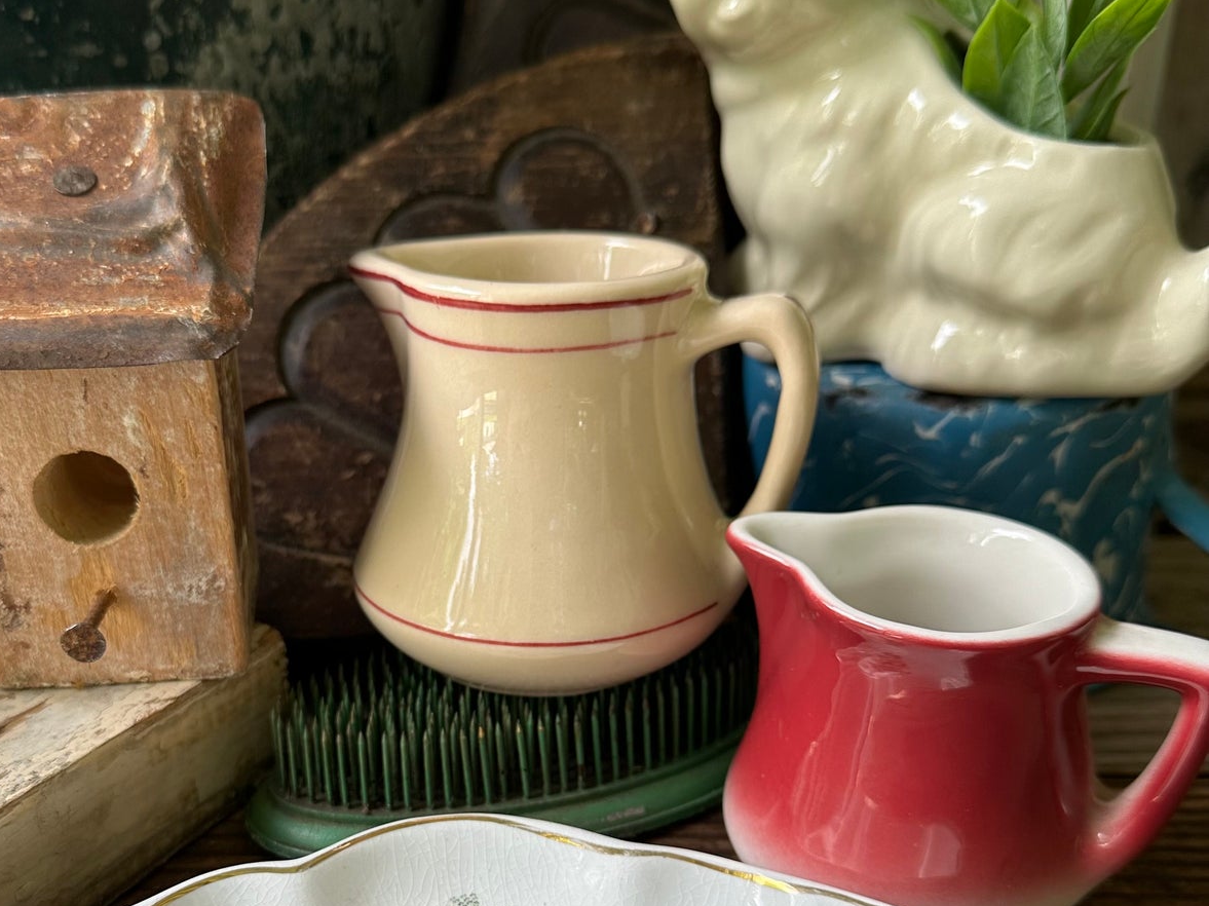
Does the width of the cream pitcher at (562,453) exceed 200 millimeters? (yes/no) No
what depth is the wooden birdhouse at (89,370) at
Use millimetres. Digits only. 407
